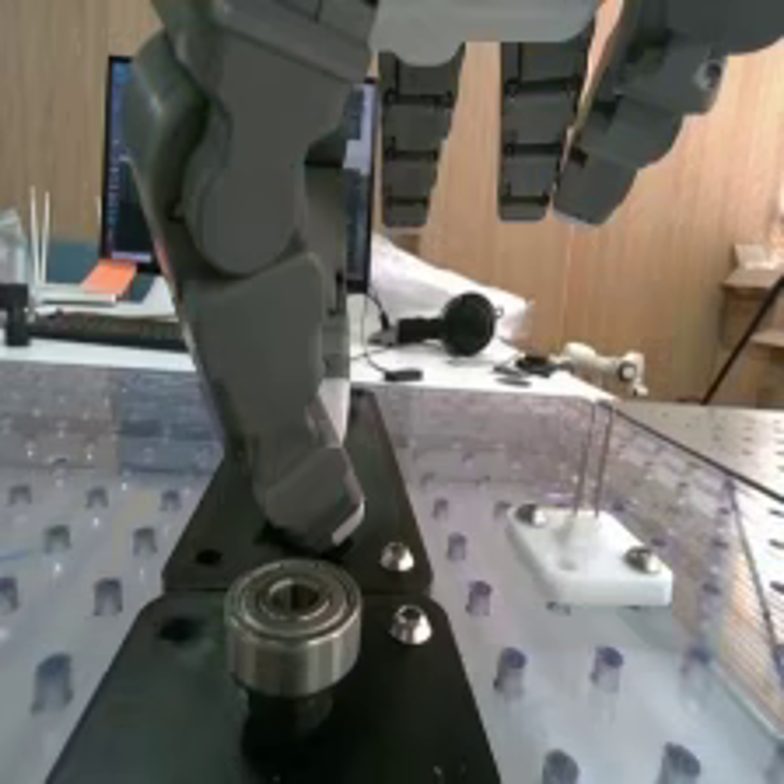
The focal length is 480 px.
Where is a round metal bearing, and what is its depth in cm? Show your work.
Pixel: (295, 621)
Edges: (225, 630), (358, 630)
Apparent size = 358 - 225 = 133 px
Actual size ≈ 2.2 cm
Distance = focal length × actual size / apparent size = 480 × 2.2 / 133 = 7.9 cm
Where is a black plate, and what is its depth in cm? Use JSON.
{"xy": [411, 701], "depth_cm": 8.8}
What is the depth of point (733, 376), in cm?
278.1
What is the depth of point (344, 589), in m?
0.088
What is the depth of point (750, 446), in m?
0.310
